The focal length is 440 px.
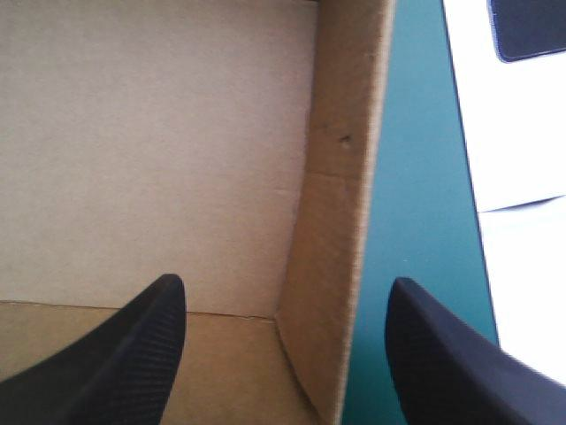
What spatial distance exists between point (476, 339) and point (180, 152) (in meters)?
0.192

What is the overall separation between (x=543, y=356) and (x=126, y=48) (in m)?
0.304

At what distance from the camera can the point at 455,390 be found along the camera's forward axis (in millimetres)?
80

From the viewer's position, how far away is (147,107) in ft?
0.801

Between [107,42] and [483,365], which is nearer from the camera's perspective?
[483,365]

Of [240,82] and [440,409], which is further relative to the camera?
[240,82]

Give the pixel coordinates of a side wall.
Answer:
[340,177]

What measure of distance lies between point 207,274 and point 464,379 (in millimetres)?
189

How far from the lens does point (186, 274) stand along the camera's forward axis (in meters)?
0.246

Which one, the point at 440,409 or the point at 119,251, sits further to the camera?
the point at 119,251

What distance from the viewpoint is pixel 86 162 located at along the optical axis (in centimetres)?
24.2

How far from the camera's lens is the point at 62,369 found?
0.074m

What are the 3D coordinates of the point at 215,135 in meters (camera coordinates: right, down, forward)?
(-0.038, -0.032, 0.248)

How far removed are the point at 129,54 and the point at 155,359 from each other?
0.193 m

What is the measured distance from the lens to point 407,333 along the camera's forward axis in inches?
4.12

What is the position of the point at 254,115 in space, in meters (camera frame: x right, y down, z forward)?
(-0.016, -0.044, 0.250)

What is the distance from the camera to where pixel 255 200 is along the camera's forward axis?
0.823 feet

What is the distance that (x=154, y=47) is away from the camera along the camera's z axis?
0.244 m
